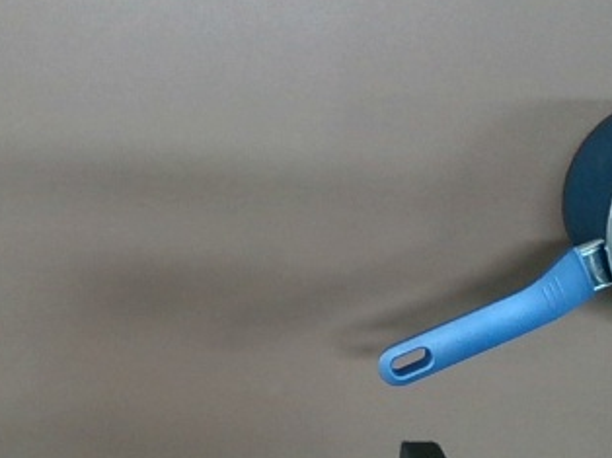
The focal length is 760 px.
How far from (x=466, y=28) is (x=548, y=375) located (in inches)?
11.39

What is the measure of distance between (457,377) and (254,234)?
0.20 meters

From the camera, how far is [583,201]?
569 millimetres

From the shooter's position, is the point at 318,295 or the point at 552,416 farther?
the point at 552,416

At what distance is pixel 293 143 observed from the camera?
1.885 feet

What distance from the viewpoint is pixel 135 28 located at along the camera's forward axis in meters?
0.54

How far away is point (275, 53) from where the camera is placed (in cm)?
55.5

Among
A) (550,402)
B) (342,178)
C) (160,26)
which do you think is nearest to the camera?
(160,26)

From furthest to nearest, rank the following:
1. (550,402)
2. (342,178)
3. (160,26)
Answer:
1. (550,402)
2. (342,178)
3. (160,26)

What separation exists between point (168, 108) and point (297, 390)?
0.25 meters

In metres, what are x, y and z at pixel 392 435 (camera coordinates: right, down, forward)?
(0.069, 0.169, 0.646)

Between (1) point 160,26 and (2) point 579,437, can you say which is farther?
(2) point 579,437

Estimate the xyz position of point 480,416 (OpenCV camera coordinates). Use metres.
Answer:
(0.141, 0.152, 0.650)

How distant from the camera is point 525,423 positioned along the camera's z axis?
65.5cm

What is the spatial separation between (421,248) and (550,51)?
17.7 cm

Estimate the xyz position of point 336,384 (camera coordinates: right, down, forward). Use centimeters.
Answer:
(2.3, 12.5, 62.9)

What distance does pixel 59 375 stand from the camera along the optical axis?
0.60m

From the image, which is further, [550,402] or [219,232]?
[550,402]

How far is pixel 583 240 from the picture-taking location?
57.9 centimetres

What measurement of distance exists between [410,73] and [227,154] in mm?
151

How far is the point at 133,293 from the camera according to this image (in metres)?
0.59

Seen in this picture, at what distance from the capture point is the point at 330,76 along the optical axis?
564 mm

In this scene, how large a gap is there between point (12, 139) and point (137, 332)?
180mm
